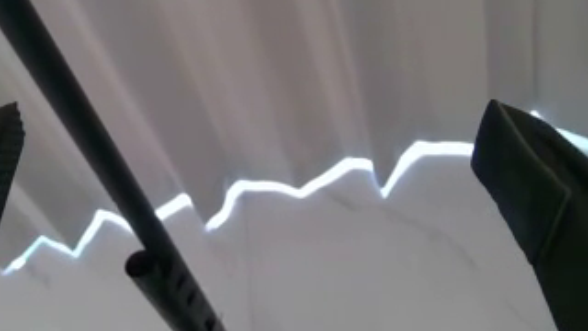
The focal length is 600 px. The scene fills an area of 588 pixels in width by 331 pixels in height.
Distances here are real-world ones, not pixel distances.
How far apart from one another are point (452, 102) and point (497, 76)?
99 mm

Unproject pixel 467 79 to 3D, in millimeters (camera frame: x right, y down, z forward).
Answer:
(345, -175, 1271)

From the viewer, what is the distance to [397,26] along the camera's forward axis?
46.08 inches

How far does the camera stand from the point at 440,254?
123.3 centimetres

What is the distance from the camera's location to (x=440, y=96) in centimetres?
131.0

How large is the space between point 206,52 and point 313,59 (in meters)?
0.213

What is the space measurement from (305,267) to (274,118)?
1.041ft

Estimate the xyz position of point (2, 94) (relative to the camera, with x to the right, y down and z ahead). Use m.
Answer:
(-0.567, -0.138, 1.097)

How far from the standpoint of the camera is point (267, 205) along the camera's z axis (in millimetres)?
1399

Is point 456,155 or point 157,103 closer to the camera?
point 157,103

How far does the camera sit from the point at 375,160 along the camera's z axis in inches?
53.48

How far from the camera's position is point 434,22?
3.833ft

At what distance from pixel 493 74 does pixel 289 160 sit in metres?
0.458

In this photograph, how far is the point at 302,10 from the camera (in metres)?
1.107

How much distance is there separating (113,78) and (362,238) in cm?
60.7

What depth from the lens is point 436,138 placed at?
139.6 cm

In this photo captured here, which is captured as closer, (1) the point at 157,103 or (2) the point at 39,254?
(1) the point at 157,103

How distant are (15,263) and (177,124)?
57.8cm

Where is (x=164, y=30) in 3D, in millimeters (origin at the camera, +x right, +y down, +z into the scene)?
(-241, -252, 1086)

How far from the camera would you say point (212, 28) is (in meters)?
1.100
